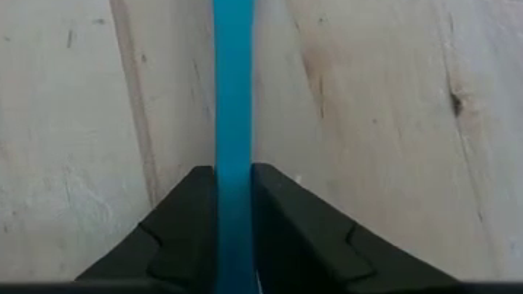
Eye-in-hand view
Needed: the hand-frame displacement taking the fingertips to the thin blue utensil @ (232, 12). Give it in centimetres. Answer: Left by 0.1 centimetres, up by 3.7 centimetres and forward by 1.9 centimetres
